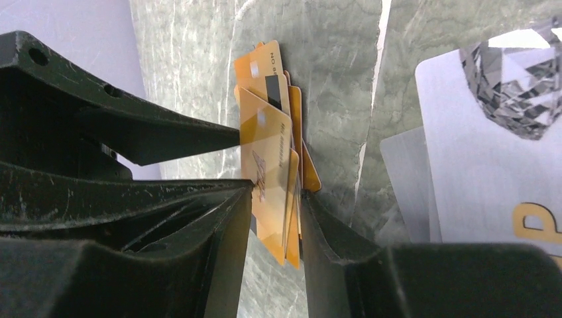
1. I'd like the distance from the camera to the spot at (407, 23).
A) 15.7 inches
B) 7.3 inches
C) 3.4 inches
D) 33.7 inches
C
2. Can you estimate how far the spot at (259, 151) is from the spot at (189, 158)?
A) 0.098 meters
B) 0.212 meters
B
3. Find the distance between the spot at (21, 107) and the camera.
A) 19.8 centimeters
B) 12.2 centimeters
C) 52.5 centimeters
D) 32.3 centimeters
B
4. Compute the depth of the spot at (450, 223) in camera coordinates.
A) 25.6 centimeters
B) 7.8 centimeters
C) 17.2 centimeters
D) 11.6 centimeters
B
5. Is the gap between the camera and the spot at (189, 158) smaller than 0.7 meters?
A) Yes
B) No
A
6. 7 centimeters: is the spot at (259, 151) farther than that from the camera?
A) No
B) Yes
B
